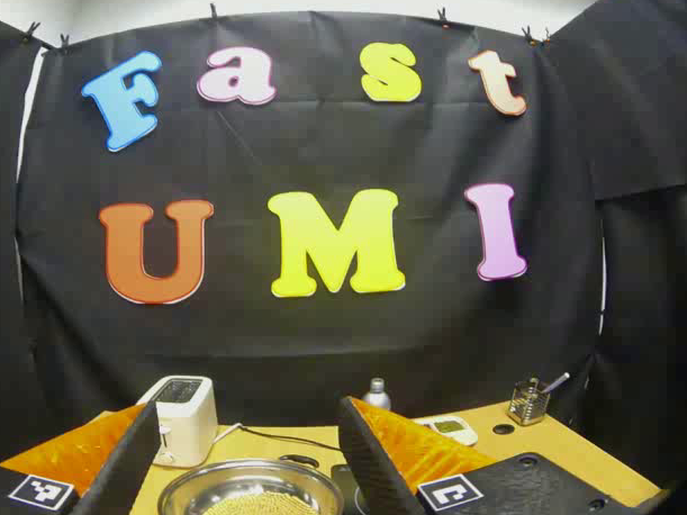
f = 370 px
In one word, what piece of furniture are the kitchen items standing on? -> table
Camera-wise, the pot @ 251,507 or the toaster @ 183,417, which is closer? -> The pot
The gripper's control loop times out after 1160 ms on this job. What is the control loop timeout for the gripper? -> 1160 ms
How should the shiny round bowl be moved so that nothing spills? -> keep it level, move slowly
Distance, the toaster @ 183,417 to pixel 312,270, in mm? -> 517 mm
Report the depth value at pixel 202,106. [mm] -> 866 mm
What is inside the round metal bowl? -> small yellowish grains or beans
